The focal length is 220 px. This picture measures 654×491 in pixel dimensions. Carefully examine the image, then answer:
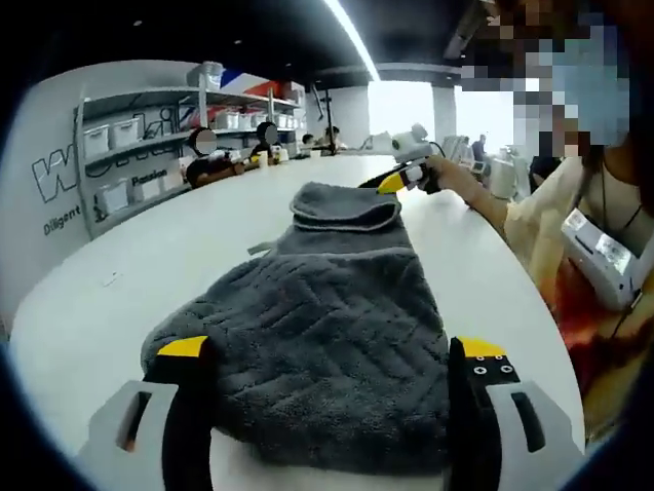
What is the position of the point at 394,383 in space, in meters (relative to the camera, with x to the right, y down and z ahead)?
(0.032, 0.065, 0.084)

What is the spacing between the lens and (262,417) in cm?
6.8

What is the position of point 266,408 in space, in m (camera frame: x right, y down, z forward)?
(-0.027, 0.071, 0.072)

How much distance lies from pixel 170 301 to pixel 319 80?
6400 mm

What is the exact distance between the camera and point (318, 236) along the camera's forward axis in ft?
0.84

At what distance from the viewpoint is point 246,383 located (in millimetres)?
82

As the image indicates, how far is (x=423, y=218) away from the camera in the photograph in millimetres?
344

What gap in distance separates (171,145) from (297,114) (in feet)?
11.06

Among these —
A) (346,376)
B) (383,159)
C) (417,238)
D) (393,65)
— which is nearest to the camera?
(346,376)

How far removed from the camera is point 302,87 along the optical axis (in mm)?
4630

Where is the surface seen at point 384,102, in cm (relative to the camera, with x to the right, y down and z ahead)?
(154.3, -388.2, 482.9)

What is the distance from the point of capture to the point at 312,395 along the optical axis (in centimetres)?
8.0

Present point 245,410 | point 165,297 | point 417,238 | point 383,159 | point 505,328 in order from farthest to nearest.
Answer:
point 383,159, point 417,238, point 165,297, point 505,328, point 245,410

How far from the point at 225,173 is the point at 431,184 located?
1276 millimetres

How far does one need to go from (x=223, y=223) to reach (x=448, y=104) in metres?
6.27

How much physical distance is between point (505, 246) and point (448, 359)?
250 millimetres

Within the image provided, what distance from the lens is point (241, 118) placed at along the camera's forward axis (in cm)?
264.1

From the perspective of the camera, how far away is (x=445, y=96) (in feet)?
13.46

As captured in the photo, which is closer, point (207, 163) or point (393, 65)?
point (207, 163)

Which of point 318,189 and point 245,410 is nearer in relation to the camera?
point 245,410

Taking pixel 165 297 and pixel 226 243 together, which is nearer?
pixel 165 297

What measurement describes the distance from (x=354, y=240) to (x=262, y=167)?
4.535ft

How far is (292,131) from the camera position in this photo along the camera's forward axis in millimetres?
4530
